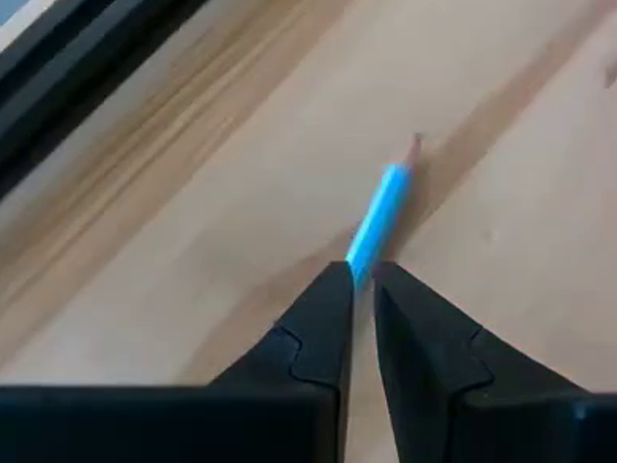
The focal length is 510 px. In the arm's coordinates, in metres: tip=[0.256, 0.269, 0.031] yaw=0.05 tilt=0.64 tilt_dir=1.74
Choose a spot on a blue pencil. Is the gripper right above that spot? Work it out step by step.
Blue pencil: at (373, 234)
Going straight down, the gripper lands at: (370, 301)
Offset right in the picture: about 0.002 m
Offset up in the picture: about 0.017 m
Picture right, in the arm's axes = (cos(yaw), sin(yaw)) = (cos(0.05), sin(0.05)) = (0.999, 0.050)
Picture up, in the arm's axes = (-sin(yaw), cos(yaw)) = (-0.050, 0.999)
Move = offset right * picture right + offset up * picture up = 0.002 * (0.999, 0.050) + 0.017 * (-0.050, 0.999) = (0.001, 0.017) m
Target = tip + move = (0.256, 0.269) + (0.001, 0.017) = (0.257, 0.286) m
Distance to move = sqrt(0.001^2 + 0.017^2) = 0.017 m
Lined up (within 0.02 m)? 0.017 < 0.02, so yes
